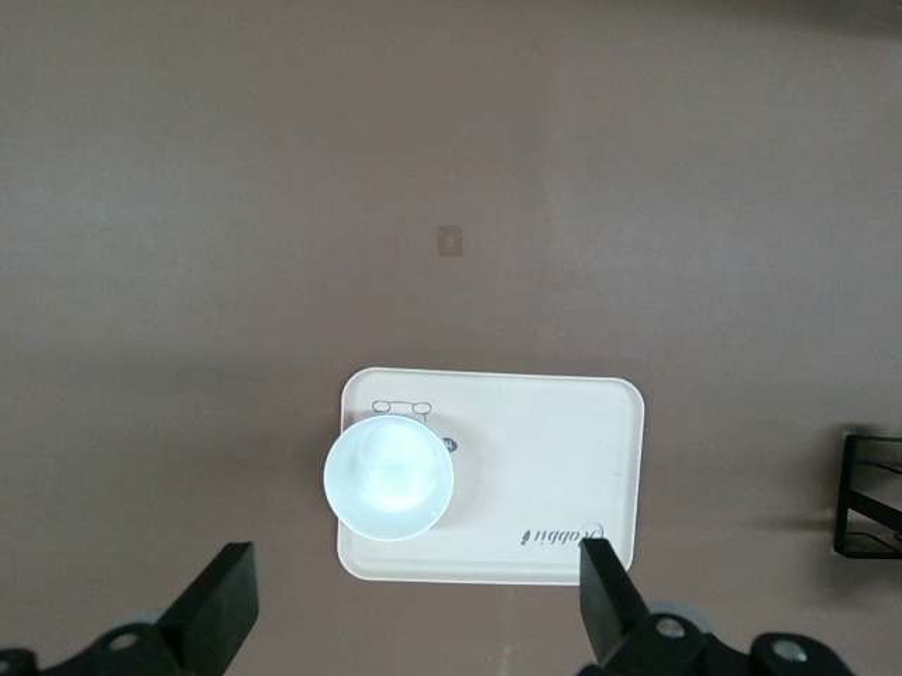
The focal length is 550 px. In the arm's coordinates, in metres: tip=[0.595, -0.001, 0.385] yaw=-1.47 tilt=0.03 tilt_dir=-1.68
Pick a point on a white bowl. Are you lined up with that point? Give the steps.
White bowl: pixel (388, 475)
Spot straight below the gripper: (435, 370)
Offset right in the picture: about -0.050 m
Offset up in the picture: about -0.103 m
Picture right, in the arm's axes = (cos(yaw), sin(yaw)) = (cos(-1.47), sin(-1.47)) = (0.101, -0.995)
Picture up, in the arm's axes = (-sin(yaw), cos(yaw)) = (0.995, 0.101)
Move = offset right * picture right + offset up * picture up = -0.050 * (0.101, -0.995) + (-0.103) * (0.995, 0.101) = (-0.108, 0.039) m
Target = tip + move = (0.595, -0.001) + (-0.108, 0.039) = (0.487, 0.038) m
Length of the move = sqrt((-0.108)^2 + 0.039^2) = 0.115 m
Lined up (within 0.02 m)? 0.115 >= 0.02, so no
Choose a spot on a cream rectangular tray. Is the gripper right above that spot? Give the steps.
Cream rectangular tray: pixel (564, 465)
Spot straight below the gripper: (435, 370)
Offset right in the picture: about 0.130 m
Offset up in the picture: about -0.104 m
Picture right, in the arm's axes = (cos(yaw), sin(yaw)) = (cos(-1.47), sin(-1.47)) = (0.101, -0.995)
Picture up, in the arm's axes = (-sin(yaw), cos(yaw)) = (0.995, 0.101)
Move = offset right * picture right + offset up * picture up = 0.130 * (0.101, -0.995) + (-0.104) * (0.995, 0.101) = (-0.090, -0.140) m
Target = tip + move = (0.595, -0.001) + (-0.090, -0.140) = (0.505, -0.141) m
Length of the move = sqrt((-0.090)^2 + (-0.140)^2) = 0.166 m
Lined up (within 0.02 m)? 0.166 >= 0.02, so no
